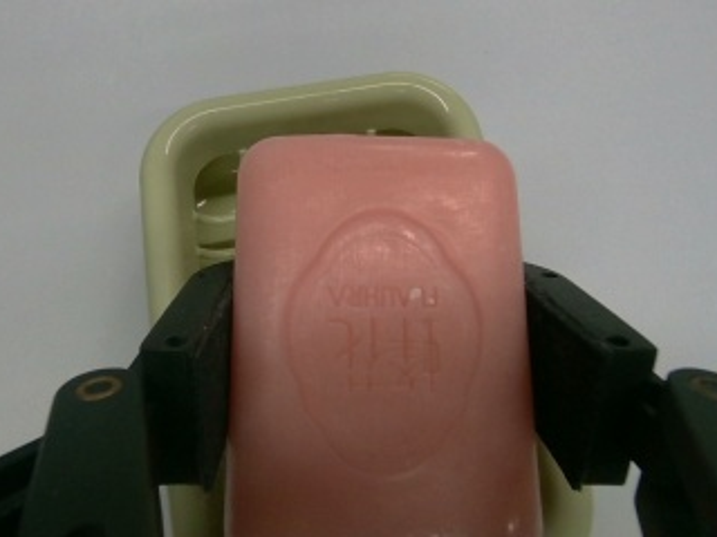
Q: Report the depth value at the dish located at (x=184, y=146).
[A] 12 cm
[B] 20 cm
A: [A] 12 cm
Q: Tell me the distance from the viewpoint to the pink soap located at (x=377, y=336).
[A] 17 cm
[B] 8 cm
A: [B] 8 cm
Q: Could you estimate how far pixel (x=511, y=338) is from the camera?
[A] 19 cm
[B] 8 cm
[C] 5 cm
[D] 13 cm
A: [B] 8 cm
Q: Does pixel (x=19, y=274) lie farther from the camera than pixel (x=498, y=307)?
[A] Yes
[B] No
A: [A] Yes
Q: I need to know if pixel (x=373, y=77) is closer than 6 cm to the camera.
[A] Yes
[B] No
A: [B] No
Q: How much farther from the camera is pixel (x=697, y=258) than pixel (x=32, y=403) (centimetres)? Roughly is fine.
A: 3 cm
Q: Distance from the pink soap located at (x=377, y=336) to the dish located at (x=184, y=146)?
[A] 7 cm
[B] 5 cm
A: [A] 7 cm
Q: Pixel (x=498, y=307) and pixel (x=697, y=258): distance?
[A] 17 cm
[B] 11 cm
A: [B] 11 cm
